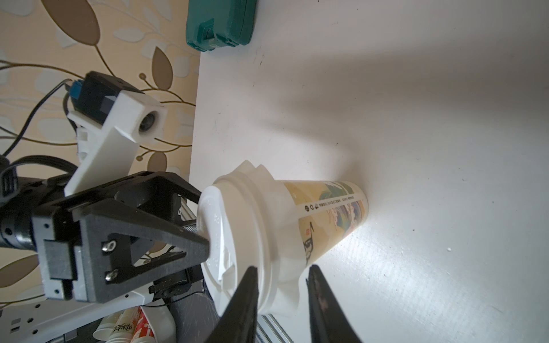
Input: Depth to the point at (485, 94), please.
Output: Approximately 6.4 in
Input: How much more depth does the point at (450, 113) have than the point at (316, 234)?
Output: Approximately 1.7 in
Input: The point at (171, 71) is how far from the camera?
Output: Approximately 24.4 in
